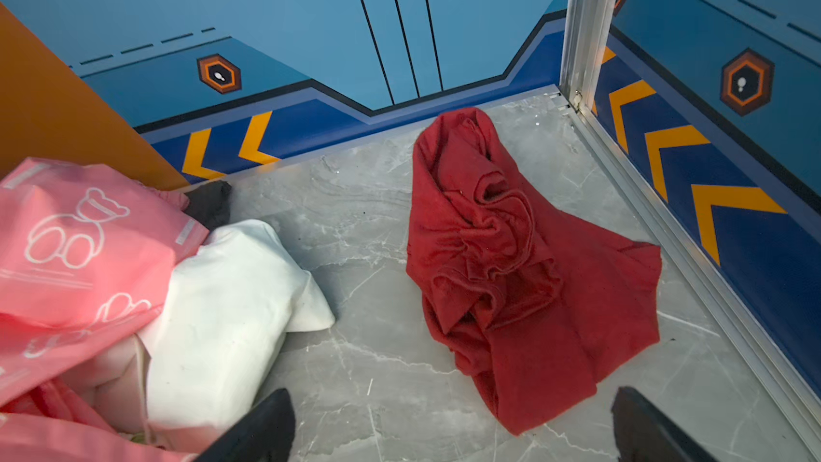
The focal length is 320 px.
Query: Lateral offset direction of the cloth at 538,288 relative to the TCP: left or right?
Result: Right
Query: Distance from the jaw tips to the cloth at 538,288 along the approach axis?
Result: 13.1cm
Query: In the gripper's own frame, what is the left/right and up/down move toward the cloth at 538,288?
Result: 6.6cm right, then 6.4cm down
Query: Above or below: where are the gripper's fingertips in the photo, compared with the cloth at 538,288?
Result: Below
